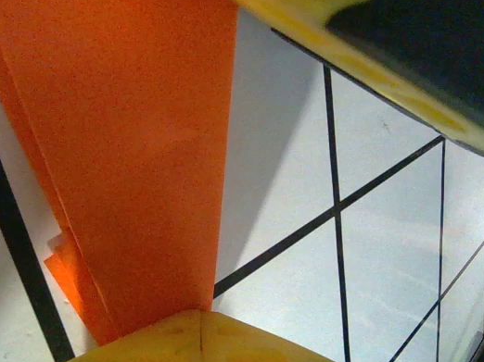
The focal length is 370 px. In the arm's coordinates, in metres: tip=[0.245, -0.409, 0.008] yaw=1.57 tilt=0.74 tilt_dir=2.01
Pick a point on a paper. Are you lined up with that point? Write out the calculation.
Paper: pixel (136, 139)
Where the gripper would land, going straight down: (190, 326)
Error right in the picture ≈ -0.017 m
Error up in the picture ≈ 0.049 m
Picture right, in the arm's axes = (cos(yaw), sin(yaw)) = (cos(1.57), sin(1.57)) = (0.001, 1.000)
Picture up, in the arm's axes = (-sin(yaw), cos(yaw)) = (-1.000, 0.001)
Move = error right · picture right + error up · picture up = -0.017 · (0.001, 1.000) + 0.049 · (-1.000, 0.001) = (-0.049, -0.017) m
Target = tip + move = (0.245, -0.409) + (-0.049, -0.017) = (0.196, -0.426) m
Distance to move = √((-0.049)² + (-0.017)²) = 0.052 m
Lined up (within 0.02 m)? 0.052 ≥ 0.02, so no
